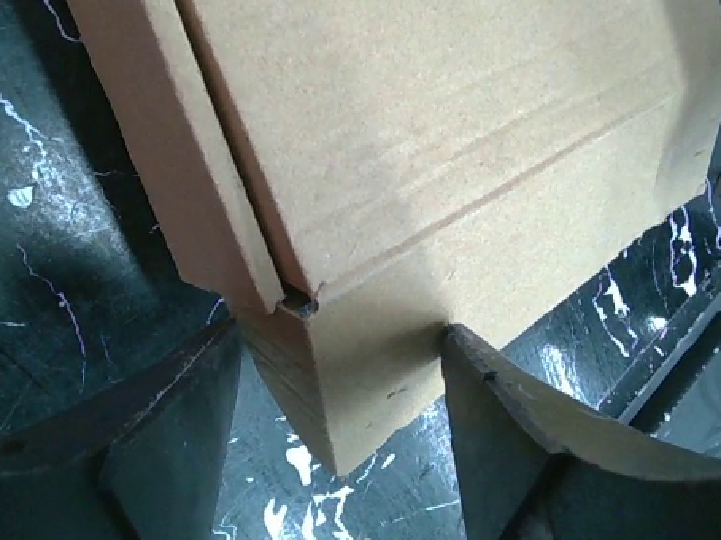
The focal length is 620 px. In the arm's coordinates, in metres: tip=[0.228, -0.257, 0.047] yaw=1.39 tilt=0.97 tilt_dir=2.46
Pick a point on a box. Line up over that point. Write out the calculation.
Box: pixel (408, 94)
Going straight down, the gripper lands at: (337, 338)
Gap right in the picture ≈ 0.002 m
Gap up in the picture ≈ 0.055 m
Picture right, in the arm's axes = (cos(yaw), sin(yaw)) = (cos(1.39), sin(1.39)) = (0.180, 0.984)
Picture up, in the arm's axes = (-sin(yaw), cos(yaw)) = (-0.984, 0.180)
Move = gap right × picture right + gap up × picture up = 0.002 × (0.180, 0.984) + 0.055 × (-0.984, 0.180) = (-0.054, 0.012) m
New position = tip + move = (0.228, -0.257) + (-0.054, 0.012) = (0.174, -0.245) m
Distance to move = √((-0.054)² + 0.012²) = 0.055 m
Lined up to begin with (within 0.02 m)? 0.055 ≥ 0.02, so no
